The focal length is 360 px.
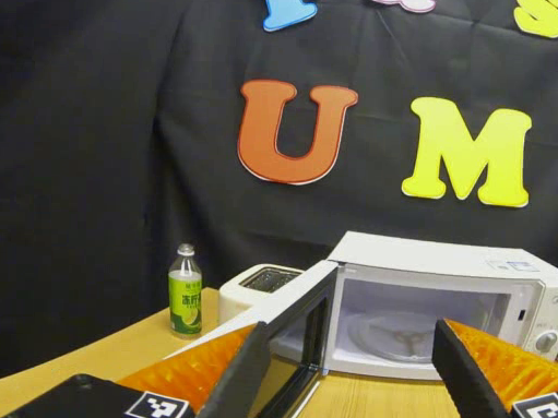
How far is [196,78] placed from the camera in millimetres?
897

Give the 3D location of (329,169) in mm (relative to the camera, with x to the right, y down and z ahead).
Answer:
(123, -109, 846)

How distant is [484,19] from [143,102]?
39.35 inches

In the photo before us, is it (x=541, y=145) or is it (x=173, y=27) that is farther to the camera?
(x=173, y=27)

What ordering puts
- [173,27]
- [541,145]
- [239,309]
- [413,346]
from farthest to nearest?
[173,27], [541,145], [413,346], [239,309]

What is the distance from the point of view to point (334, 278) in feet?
1.55

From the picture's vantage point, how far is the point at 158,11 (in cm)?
81.1

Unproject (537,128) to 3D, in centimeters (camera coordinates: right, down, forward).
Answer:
(67.6, -23.4, 71.3)

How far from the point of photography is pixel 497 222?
0.75 meters

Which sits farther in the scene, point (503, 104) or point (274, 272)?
point (503, 104)

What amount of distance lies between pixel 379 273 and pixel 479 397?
39.7cm

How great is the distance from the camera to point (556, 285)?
1.213 feet

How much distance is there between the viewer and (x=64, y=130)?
2.299 ft

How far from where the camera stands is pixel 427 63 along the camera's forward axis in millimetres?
786

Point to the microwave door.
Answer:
(295, 343)

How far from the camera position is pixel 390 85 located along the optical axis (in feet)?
2.66

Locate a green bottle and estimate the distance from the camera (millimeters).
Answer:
(185, 290), 575 millimeters

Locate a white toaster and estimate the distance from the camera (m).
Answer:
(251, 283), 0.563 m

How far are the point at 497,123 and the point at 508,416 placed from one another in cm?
90.2

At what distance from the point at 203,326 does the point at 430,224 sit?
58.7 centimetres
